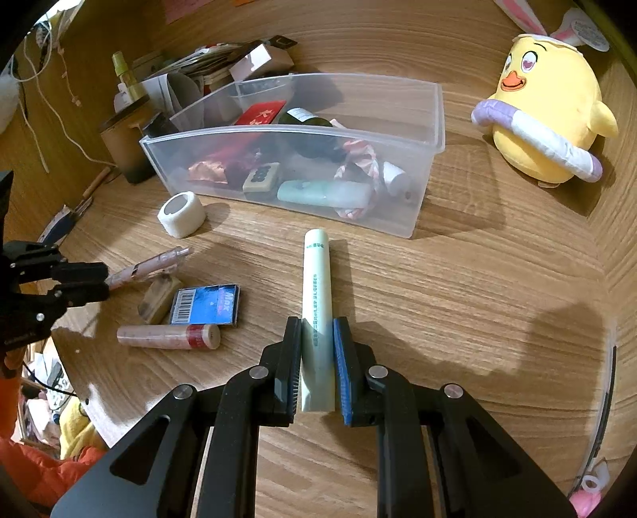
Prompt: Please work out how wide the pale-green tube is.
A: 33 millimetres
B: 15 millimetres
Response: B

